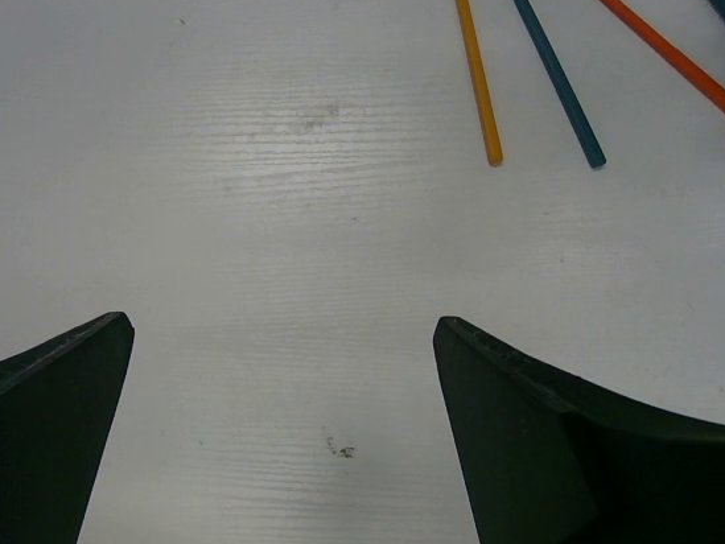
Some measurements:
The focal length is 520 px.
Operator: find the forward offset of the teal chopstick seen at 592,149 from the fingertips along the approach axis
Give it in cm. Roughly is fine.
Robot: 14 cm.
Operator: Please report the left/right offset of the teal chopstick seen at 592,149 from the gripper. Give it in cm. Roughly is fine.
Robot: Right: 16 cm.
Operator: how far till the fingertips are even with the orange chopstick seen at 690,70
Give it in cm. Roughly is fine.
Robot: 17 cm.
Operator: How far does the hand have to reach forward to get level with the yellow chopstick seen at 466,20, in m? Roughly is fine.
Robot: 0.20 m.
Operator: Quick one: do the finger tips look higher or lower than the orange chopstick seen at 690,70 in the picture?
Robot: Lower.
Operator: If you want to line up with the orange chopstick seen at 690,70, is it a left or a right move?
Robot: Right.
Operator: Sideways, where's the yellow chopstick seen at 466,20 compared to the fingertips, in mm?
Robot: Right: 95 mm.
